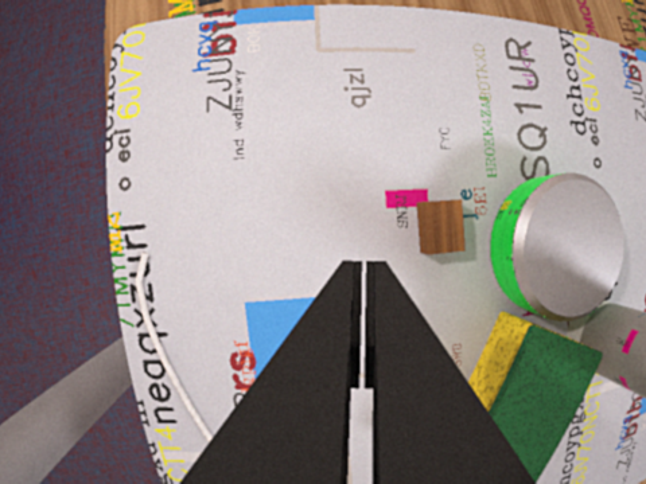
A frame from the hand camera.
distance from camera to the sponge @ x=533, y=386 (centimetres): 18.0
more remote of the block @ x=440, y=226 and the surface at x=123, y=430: surface at x=123, y=430
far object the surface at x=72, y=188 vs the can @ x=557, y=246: surface at x=72, y=188
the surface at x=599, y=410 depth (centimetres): 22.8
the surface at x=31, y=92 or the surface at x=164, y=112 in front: surface at x=164, y=112
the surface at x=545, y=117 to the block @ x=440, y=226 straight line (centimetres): 10.8
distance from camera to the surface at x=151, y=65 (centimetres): 19.8
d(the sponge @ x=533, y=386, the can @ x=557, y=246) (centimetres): 7.7
